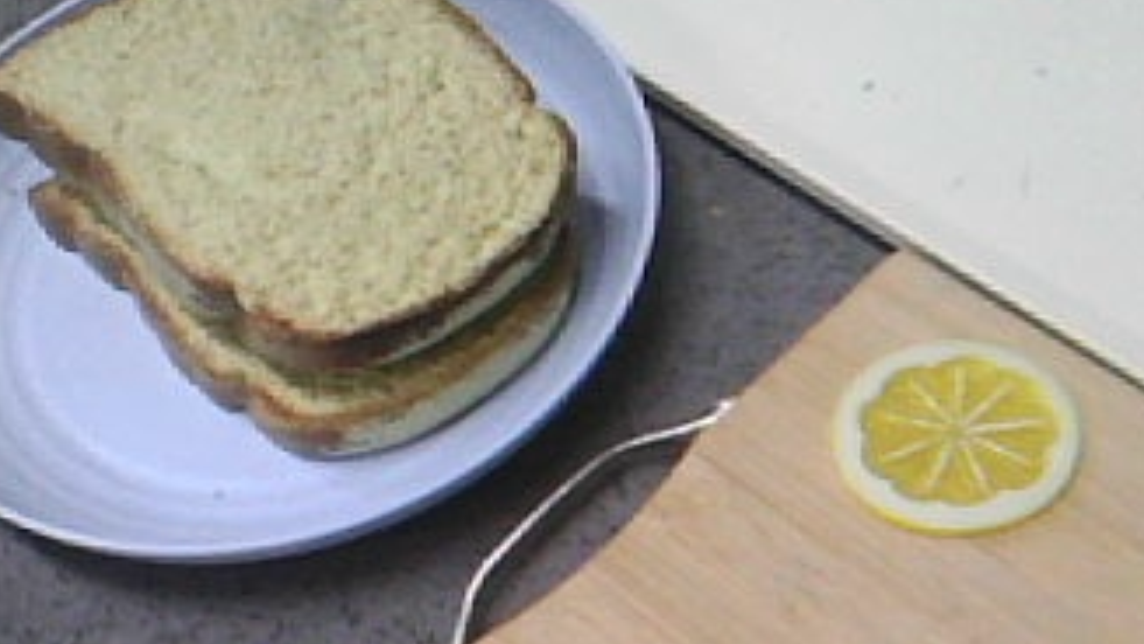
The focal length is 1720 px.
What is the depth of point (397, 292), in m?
0.43
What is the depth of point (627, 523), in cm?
42.6
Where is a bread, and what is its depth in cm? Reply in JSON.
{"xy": [320, 411], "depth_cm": 45.0}
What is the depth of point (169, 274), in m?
0.45
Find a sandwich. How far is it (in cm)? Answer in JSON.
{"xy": [295, 148], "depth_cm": 45.0}
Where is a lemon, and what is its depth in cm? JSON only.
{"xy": [956, 435], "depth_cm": 42.0}
